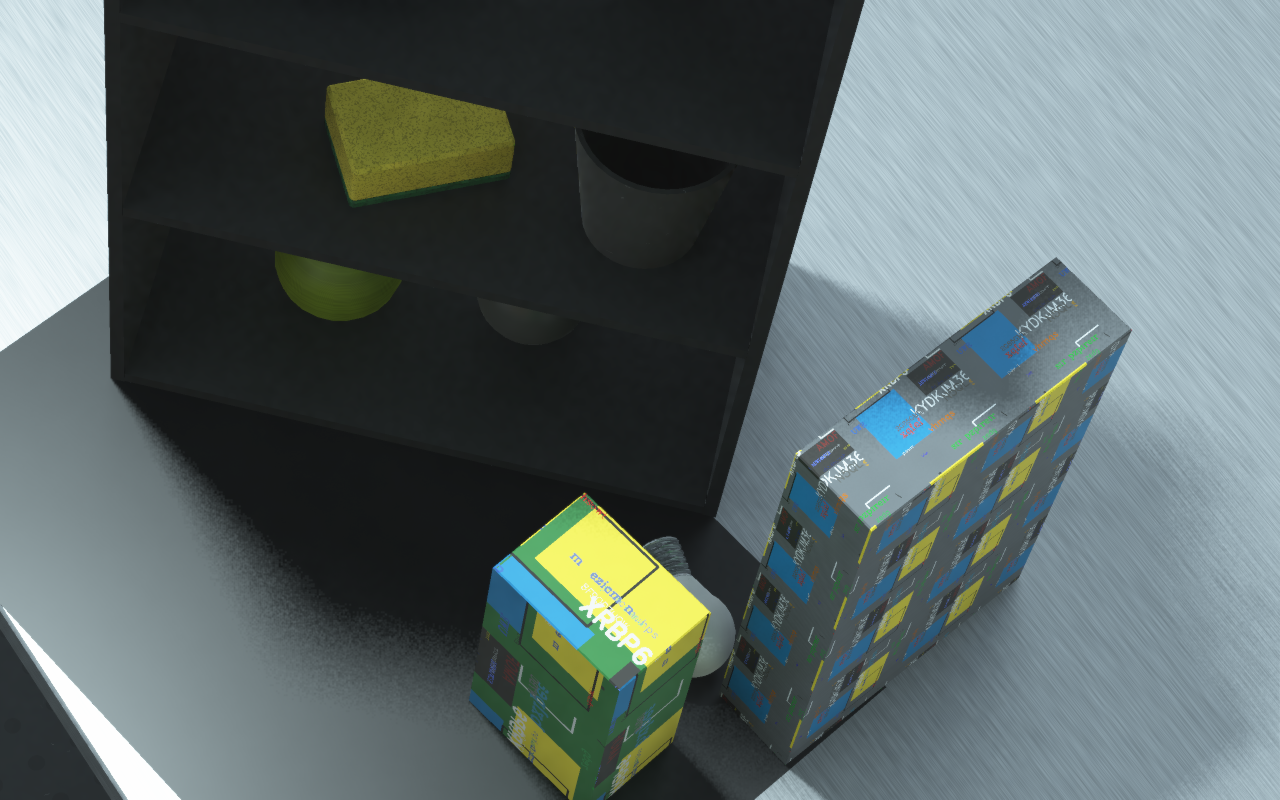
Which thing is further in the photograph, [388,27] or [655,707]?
[655,707]

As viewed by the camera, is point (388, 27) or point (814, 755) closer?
point (388, 27)

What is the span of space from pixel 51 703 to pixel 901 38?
26.79 inches

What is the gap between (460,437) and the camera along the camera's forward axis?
2.092 metres

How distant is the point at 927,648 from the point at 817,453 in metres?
0.298

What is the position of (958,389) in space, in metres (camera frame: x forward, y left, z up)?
(1.824, -0.159, 0.005)

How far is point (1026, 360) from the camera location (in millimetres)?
1838

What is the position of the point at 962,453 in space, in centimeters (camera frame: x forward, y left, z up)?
(180.6, -16.0, -2.6)

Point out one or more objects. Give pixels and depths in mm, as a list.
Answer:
- sponge [412,142]: 1934 mm

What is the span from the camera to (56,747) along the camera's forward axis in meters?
2.723

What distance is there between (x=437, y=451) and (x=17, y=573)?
0.815 ft

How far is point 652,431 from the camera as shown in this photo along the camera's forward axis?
2.109m

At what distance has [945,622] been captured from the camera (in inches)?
80.53

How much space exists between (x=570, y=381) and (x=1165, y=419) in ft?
1.166

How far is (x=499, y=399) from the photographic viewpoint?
82.97 inches

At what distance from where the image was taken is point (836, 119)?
224.2 centimetres

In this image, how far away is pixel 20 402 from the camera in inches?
81.86

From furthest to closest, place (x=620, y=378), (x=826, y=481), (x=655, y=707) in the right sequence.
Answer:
1. (x=620, y=378)
2. (x=655, y=707)
3. (x=826, y=481)
